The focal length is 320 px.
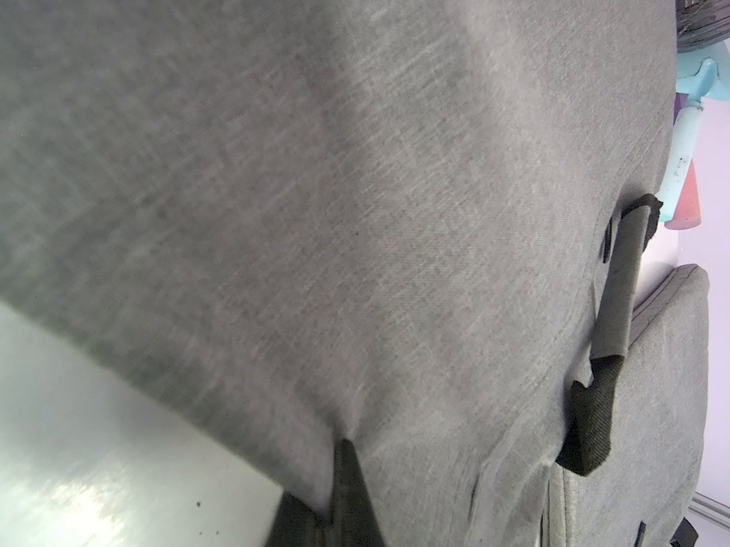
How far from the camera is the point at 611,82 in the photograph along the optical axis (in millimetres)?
191

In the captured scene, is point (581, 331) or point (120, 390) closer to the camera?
point (120, 390)

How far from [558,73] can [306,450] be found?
0.17m

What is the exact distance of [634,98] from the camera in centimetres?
22.4

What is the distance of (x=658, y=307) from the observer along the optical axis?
39.3cm

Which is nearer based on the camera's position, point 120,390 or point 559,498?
point 120,390

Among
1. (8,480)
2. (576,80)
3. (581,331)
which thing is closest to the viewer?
(8,480)

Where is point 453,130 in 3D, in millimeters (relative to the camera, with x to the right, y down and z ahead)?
(25, -40, 100)

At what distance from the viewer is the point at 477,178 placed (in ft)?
0.36

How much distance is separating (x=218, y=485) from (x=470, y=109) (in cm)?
15.0

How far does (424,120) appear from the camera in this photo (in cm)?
9.3

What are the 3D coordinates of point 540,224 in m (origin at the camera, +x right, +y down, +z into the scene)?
(0.075, -0.020, 0.151)

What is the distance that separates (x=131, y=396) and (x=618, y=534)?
471 millimetres

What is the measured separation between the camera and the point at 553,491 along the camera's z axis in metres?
0.29

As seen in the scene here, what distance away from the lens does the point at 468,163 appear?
0.11m

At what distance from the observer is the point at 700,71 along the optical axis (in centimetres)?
31.7

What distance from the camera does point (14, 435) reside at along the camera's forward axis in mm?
79

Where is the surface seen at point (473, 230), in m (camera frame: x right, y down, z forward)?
(0.036, -0.014, 0.115)

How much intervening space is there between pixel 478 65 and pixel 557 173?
7.7 centimetres

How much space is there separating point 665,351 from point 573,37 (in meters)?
0.38

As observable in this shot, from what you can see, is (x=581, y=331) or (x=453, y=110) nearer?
(x=453, y=110)

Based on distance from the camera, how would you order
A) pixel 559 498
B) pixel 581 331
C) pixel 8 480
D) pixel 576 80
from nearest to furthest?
pixel 8 480 < pixel 576 80 < pixel 581 331 < pixel 559 498

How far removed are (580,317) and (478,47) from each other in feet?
0.60
